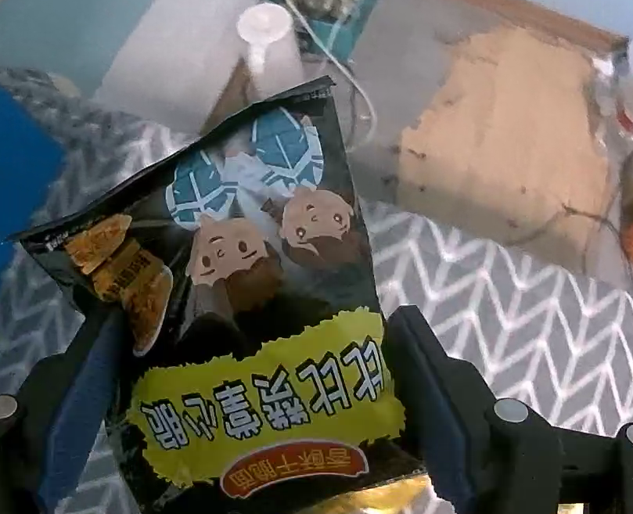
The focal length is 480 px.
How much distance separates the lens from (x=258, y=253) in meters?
0.10

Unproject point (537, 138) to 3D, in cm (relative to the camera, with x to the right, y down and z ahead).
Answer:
(56.1, -27.5, 109.8)

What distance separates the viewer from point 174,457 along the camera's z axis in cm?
10.1

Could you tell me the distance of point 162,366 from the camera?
0.10 meters

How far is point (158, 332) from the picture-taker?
0.10 metres

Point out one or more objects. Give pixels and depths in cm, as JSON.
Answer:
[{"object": "grey chevron table", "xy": [589, 352], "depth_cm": 28.9}, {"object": "black snack bag", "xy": [245, 282], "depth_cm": 9.5}, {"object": "white cup", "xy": [272, 47], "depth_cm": 94.1}]

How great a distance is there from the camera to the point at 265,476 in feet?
0.33

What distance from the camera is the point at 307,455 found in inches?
3.95

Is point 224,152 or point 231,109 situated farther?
point 231,109

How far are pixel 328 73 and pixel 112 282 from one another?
3.805ft

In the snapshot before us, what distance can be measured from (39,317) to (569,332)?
1.255 ft

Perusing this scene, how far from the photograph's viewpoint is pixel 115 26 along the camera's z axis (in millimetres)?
694

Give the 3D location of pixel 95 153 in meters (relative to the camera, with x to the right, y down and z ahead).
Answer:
(-0.181, -0.083, 0.361)

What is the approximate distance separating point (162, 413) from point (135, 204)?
0.05m

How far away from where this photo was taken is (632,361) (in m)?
0.28

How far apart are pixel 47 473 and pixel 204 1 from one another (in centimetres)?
105.3

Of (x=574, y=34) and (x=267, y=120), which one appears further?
(x=574, y=34)

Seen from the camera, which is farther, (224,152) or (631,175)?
(631,175)
